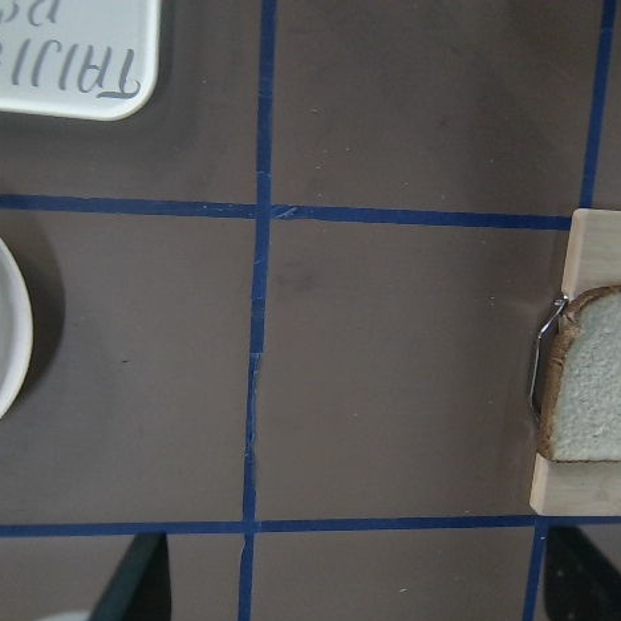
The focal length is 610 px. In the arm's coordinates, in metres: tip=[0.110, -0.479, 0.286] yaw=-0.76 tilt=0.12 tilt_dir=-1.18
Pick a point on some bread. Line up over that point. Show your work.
Bread: pixel (620, 354)
Spot straight below the gripper: (280, 342)
Offset right in the picture ~ 0.247 m
Offset up in the picture ~ -0.013 m
Picture right, in the arm's axes = (cos(yaw), sin(yaw)) = (cos(-0.76), sin(-0.76)) = (0.725, -0.689)
Picture up, in the arm's axes = (-sin(yaw), cos(yaw)) = (0.689, 0.725)
Move = offset right * picture right + offset up * picture up = 0.247 * (0.725, -0.689) + (-0.013) * (0.689, 0.725) = (0.170, -0.180) m
Goal = tip + move = (0.110, -0.479) + (0.170, -0.180) = (0.280, -0.659) m
Distance to move = sqrt(0.170**2 + (-0.180)**2) = 0.248 m
Lined up to begin with (within 0.02 m)? 0.248 >= 0.02, so no
